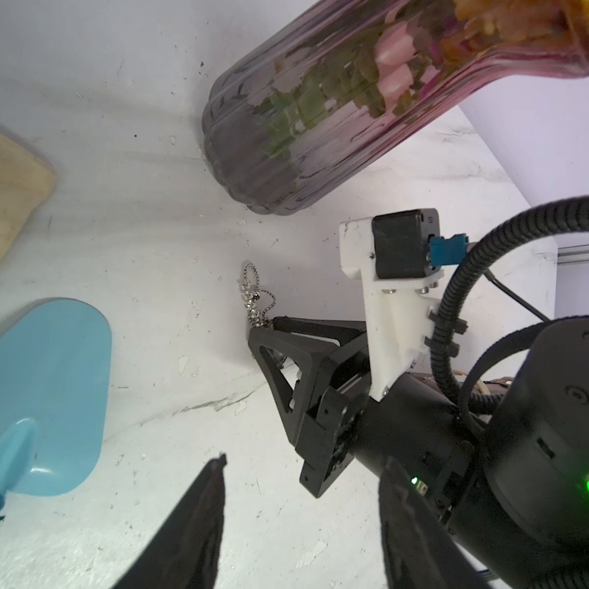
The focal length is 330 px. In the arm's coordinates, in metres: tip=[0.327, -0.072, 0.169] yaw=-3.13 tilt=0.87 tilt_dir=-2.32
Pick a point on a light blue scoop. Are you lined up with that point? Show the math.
Light blue scoop: pixel (8, 432)
Going straight down, the gripper lands at: (157, 397)
Error right in the image ≈ -0.070 m
Error up in the image ≈ -0.003 m
Image right, in the arm's axes = (cos(yaw), sin(yaw)) = (cos(-3.13), sin(-3.13)) = (-1.000, -0.012)
Image up, in the arm's axes = (-sin(yaw), cos(yaw)) = (0.012, -1.000)
Move = error right × image right + error up × image up = -0.070 × (-1.000, -0.012) + (-0.003) × (0.012, -1.000) = (0.070, 0.004) m
New position = tip + move = (0.327, -0.072) + (0.070, 0.004) = (0.397, -0.068) m
Length of the move = √(0.070² + 0.004²) = 0.070 m
Lined up (within 0.02 m)? 0.070 ≥ 0.02, so no
